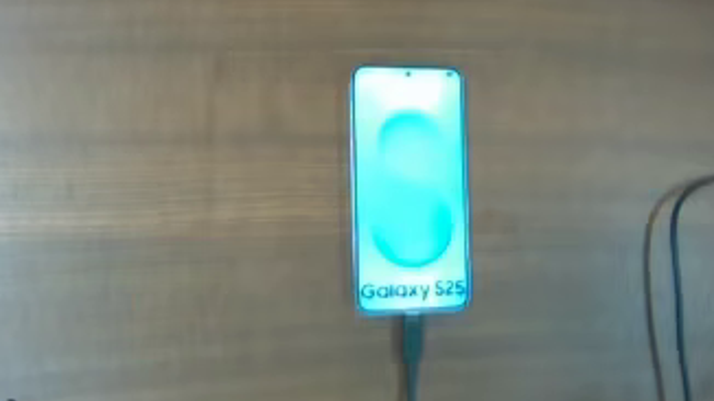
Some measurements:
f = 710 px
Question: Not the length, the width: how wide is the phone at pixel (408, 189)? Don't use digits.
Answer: Seven centimetres.

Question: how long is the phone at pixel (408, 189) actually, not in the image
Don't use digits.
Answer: Fifteen centimetres.

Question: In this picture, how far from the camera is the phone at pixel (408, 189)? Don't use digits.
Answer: Forty-three centimetres.

